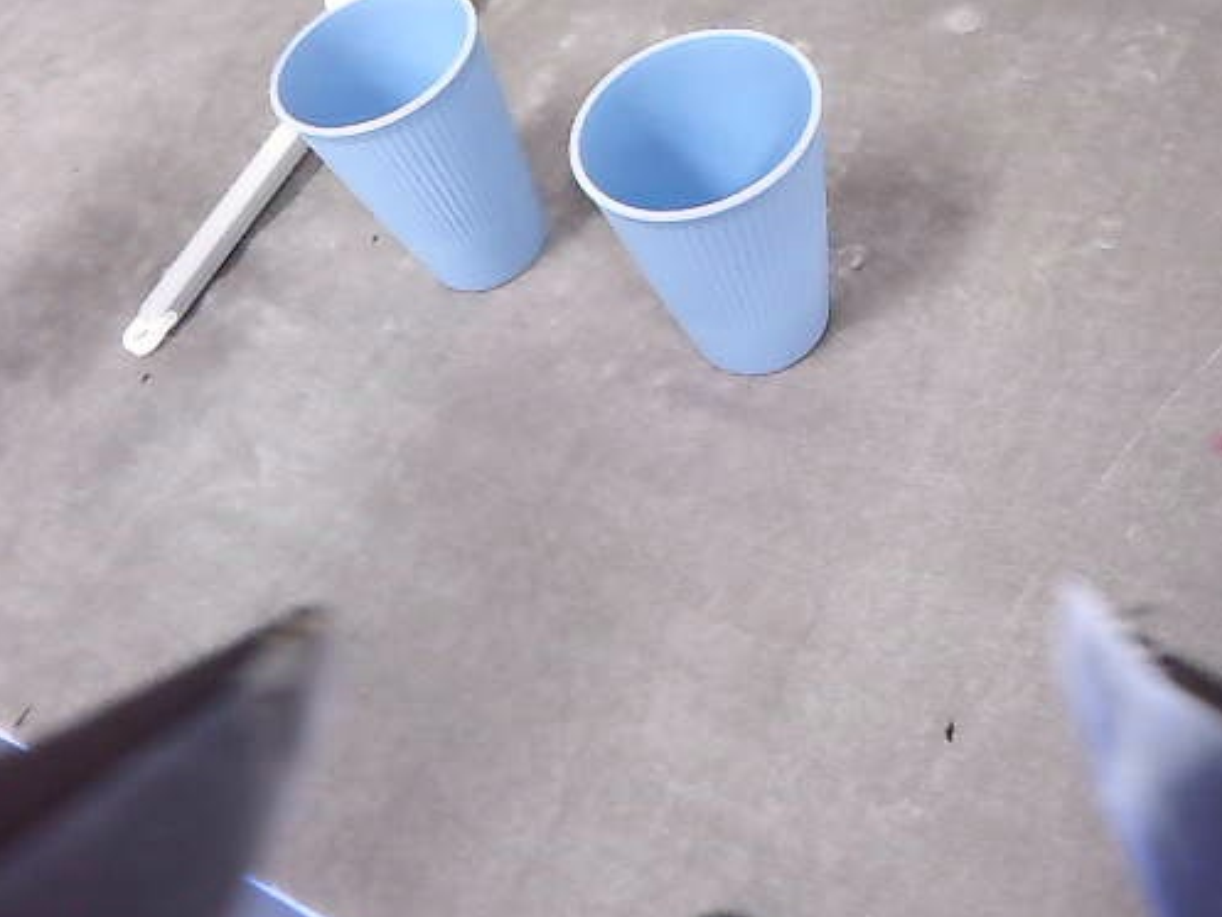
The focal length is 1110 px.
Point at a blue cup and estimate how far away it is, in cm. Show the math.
Location: (697, 146)
Endpoints: (691, 36), (706, 358)
Size in the image = sqrt((706 - 691)**2 + (358 - 36)**2) = 322 px
Physical size ~ 11.5 cm
Depth = focal length * physical size / size in the image = 1110 * 11.5 / 322 = 39.6 cm
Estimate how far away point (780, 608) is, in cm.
37.4
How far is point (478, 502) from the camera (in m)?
0.43
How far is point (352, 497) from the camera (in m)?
0.45
